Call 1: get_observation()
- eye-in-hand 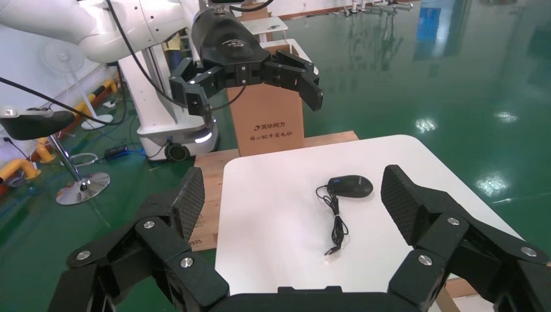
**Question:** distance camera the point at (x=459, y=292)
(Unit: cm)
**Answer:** Roughly 44.3 centimeters.

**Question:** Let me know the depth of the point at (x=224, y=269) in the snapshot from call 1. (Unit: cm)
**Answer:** Roughly 57.4 centimeters.

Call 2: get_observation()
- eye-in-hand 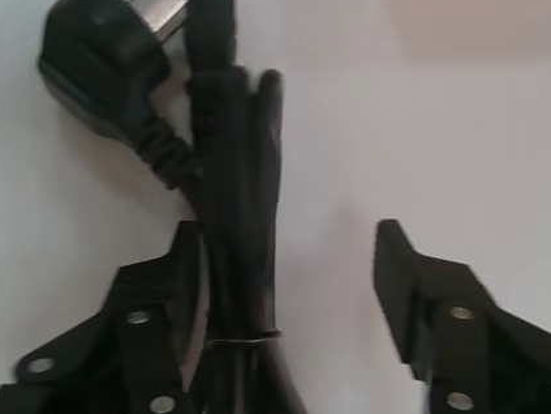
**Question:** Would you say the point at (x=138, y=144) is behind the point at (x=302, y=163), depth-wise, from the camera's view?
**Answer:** No.

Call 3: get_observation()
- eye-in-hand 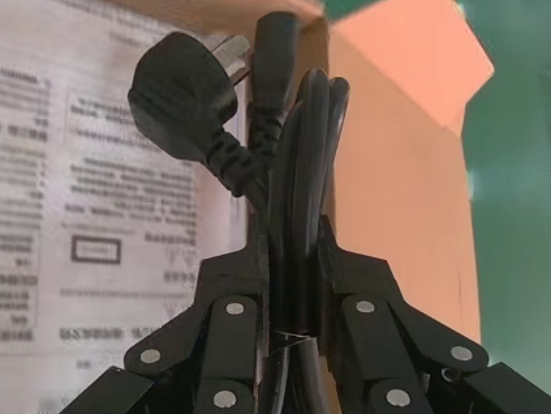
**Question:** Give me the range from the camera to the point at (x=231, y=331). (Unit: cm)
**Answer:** Roughly 10.1 centimeters.

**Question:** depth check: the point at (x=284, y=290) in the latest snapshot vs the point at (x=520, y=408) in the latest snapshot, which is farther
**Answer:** The point at (x=284, y=290) in the latest snapshot.

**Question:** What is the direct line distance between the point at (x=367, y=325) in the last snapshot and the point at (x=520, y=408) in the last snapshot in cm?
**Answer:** Roughly 2.8 centimeters.

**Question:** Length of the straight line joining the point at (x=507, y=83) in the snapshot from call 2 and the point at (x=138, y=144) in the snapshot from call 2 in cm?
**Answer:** Roughly 14.0 centimeters.

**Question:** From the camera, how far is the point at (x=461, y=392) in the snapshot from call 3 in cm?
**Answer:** Roughly 9.3 centimeters.

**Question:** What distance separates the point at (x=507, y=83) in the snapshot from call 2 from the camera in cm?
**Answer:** Roughly 21.5 centimeters.

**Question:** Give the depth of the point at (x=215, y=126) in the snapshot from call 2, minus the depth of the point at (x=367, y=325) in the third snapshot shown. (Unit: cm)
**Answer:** 5.5 centimeters.

